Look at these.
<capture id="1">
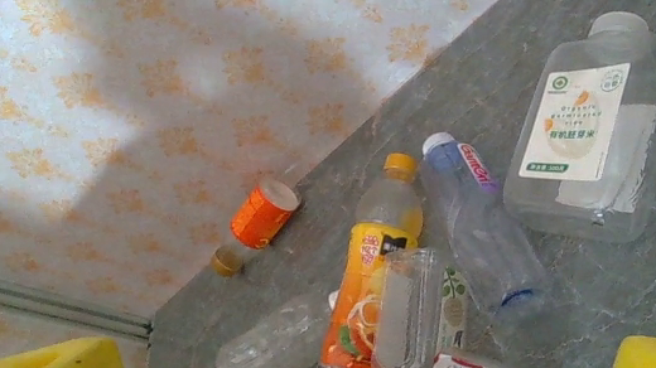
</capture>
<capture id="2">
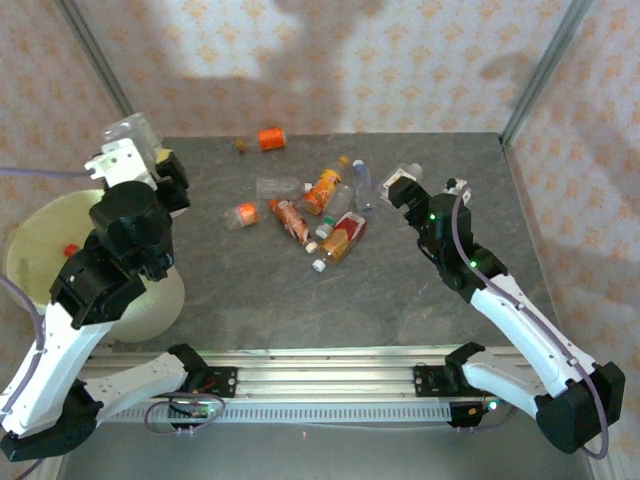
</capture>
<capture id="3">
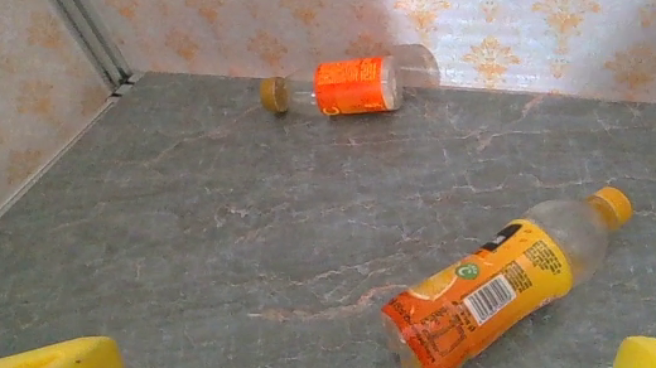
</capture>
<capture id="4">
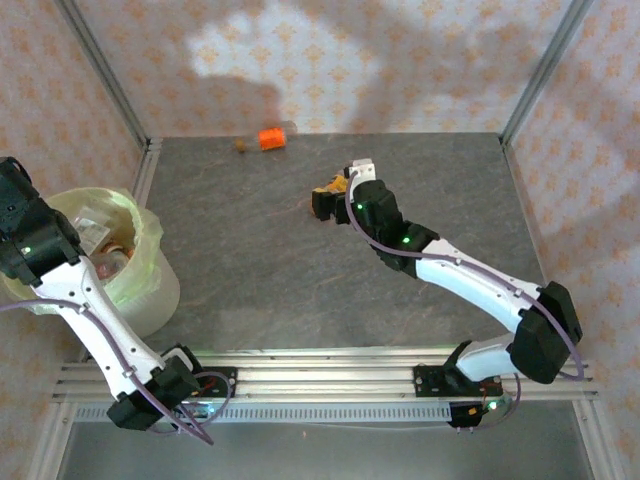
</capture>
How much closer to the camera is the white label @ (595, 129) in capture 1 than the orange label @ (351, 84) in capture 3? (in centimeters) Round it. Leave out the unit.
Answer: 19
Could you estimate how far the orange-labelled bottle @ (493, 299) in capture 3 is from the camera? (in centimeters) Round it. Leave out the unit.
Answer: 32
